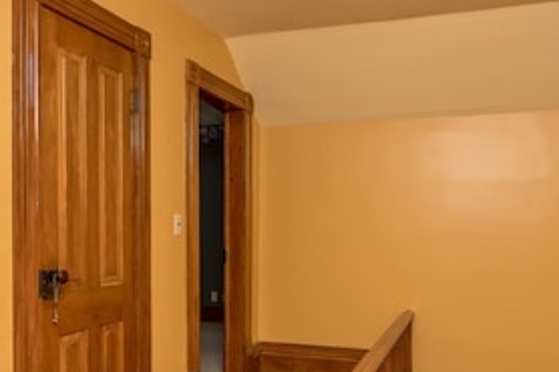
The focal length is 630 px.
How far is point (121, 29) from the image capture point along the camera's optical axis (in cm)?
307

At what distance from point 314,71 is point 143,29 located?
152 centimetres

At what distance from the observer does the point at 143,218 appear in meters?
3.21

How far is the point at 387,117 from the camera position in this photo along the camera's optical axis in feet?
15.7

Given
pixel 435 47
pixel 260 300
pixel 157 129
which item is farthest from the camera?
pixel 260 300

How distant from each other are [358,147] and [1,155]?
3.06m

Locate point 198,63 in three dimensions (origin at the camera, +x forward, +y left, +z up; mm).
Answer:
(3960, 507, 745)

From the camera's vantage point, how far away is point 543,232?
4411 millimetres

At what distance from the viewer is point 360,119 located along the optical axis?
4849 millimetres

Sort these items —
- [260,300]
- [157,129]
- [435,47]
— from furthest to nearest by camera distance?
[260,300]
[435,47]
[157,129]

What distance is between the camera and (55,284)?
98.8 inches

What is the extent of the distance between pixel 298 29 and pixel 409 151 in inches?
48.9

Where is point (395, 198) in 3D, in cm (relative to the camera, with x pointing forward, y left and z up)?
(476, -86, -10)

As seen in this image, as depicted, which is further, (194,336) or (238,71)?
(238,71)

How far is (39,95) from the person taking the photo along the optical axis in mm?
2471

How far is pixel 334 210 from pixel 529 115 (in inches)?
60.0

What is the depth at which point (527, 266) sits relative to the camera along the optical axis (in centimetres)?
443

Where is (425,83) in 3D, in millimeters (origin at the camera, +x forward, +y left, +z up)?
(4443, -996, 690)

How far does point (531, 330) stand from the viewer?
439cm

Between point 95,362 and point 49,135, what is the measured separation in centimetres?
104

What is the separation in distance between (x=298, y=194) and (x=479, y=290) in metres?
1.53

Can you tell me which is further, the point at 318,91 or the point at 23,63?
the point at 318,91

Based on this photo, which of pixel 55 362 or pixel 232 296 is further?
pixel 232 296
